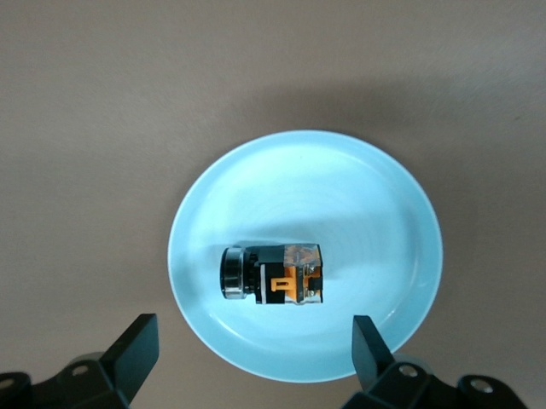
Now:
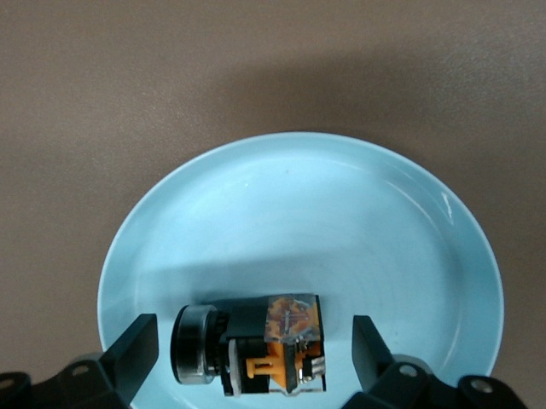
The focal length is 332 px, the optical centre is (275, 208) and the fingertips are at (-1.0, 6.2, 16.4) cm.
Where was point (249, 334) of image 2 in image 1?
[273, 261]
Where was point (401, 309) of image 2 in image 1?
[376, 258]
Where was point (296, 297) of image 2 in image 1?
[303, 245]
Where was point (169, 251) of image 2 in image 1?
[217, 210]
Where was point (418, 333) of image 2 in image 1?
[388, 274]
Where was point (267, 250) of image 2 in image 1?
[285, 211]
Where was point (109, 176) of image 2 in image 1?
[178, 157]
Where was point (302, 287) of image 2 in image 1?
[308, 238]
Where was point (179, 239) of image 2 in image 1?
[224, 202]
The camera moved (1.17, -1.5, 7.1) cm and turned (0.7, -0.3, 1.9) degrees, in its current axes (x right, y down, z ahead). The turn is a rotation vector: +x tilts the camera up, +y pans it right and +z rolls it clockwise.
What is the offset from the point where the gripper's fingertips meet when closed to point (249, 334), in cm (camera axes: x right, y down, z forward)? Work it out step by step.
Same point in image 1: (273, 261)
Lens distortion: small
Corrected for the turn = (273, 261) rotated by (-0.7, 0.3, -1.9) degrees = (277, 265)
Parallax in y = 265 - 334 = -69 px
Pixels from centre = 265 - 208 = 57 px
Depth = (focal length * move down - pixels from centre * move ahead) / parallax = (332 * (-1.5) - 57 * 7.1) / (-69) = (-498 - 404.7) / (-69) = -902.7 / (-69) = 13.1 cm
Right of the camera = (x - centre x) * depth / focal length = (249 - 275) * 13.1 / 332 = -1.0 cm
Down from the camera = (y - centre y) * depth / focal length = (334 - 208) * 13.1 / 332 = 5.0 cm
From the fingertips = (right, down, depth) - fingertips = (-1.0, 5.0, 13.1) - (-1.0, 6.2, 16.4) = (0.0, -1.2, -3.3) cm
Between the fingers? maybe
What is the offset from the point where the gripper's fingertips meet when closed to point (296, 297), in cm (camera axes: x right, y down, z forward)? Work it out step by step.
Same point in image 1: (303, 245)
Lens distortion: small
Corrected for the turn = (303, 245) rotated by (-0.7, 0.3, -1.9) degrees = (306, 248)
Parallax in y = 248 - 297 = -49 px
Pixels from centre = 248 - 208 = 40 px
Depth = (focal length * move down - pixels from centre * move ahead) / parallax = (332 * (-1.5) - 40 * 7.1) / (-49) = (-498 - 284) / (-49) = -782 / (-49) = 16.0 cm
Right of the camera = (x - centre x) * depth / focal length = (296 - 275) * 16.0 / 332 = 1.0 cm
Down from the camera = (y - centre y) * depth / focal length = (297 - 208) * 16.0 / 332 = 4.3 cm
From the fingertips = (right, down, depth) - fingertips = (1.0, 4.3, 16.0) - (-1.0, 6.2, 16.4) = (2.0, -1.9, -0.4) cm
Between the fingers? no
